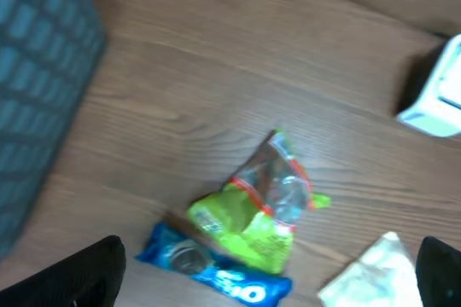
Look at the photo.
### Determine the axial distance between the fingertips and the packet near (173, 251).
17.6 cm

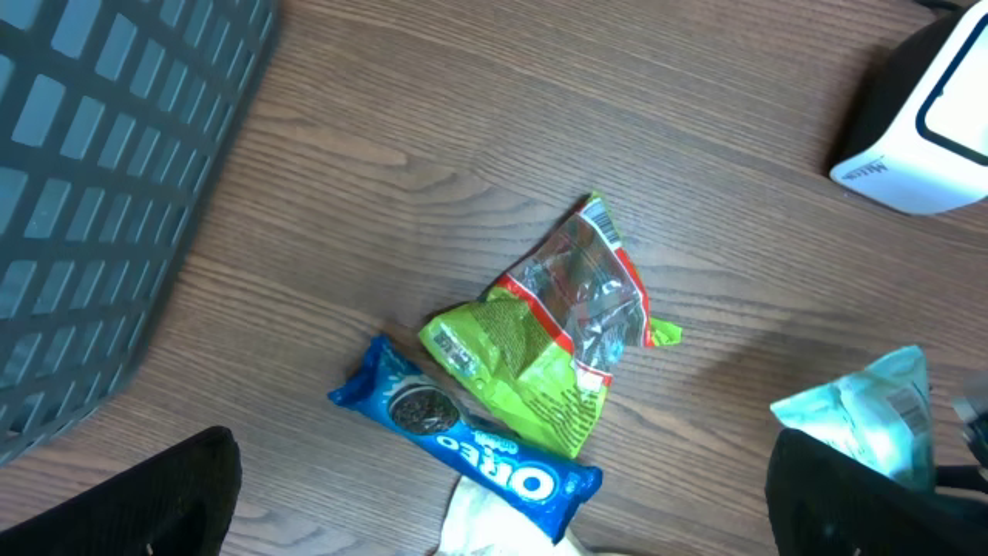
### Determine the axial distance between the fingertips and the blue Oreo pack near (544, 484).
17.5 cm

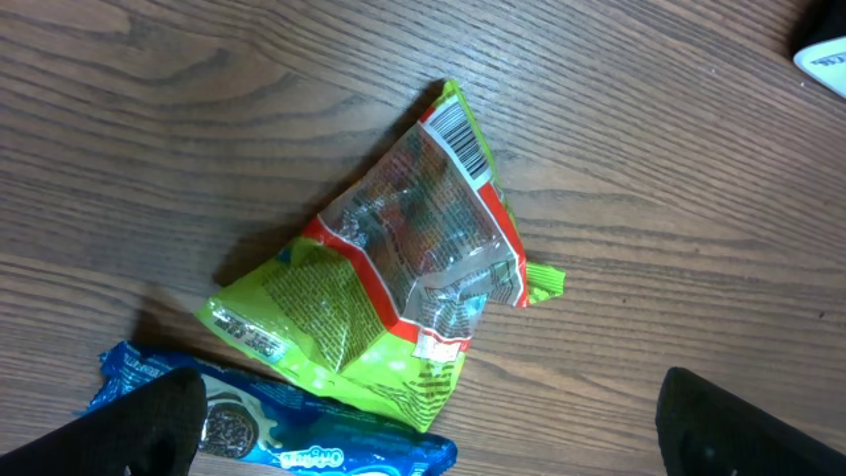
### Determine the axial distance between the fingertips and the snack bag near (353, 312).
9.5 cm

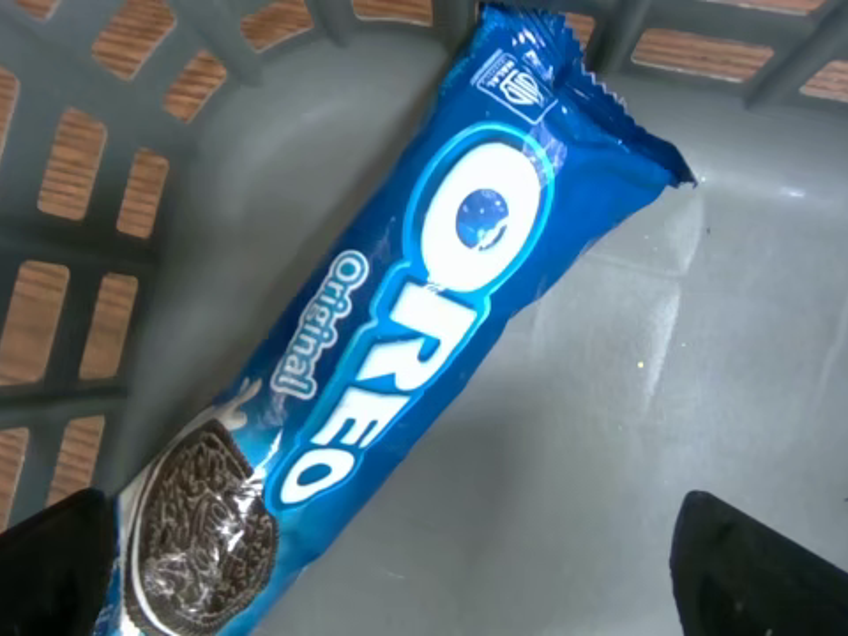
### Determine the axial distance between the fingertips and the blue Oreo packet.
3.3 cm

